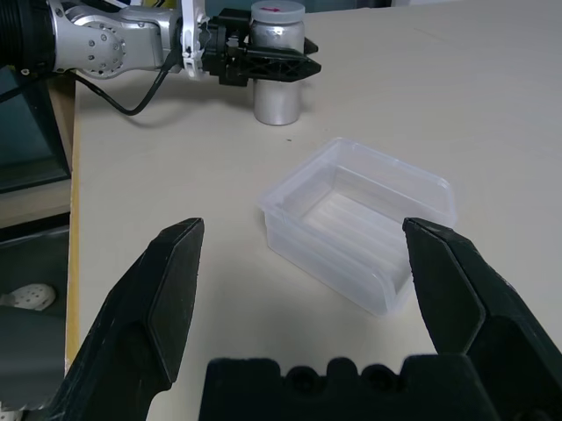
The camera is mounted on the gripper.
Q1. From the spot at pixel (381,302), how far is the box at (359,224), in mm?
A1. 71 millimetres

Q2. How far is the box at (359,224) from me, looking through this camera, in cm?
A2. 25.9 centimetres

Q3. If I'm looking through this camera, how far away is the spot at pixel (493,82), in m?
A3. 0.474 metres

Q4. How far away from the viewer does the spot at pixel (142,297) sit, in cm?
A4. 7.9 centimetres

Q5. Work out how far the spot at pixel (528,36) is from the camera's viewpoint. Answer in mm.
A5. 650 millimetres

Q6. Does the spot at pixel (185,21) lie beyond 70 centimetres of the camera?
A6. nope

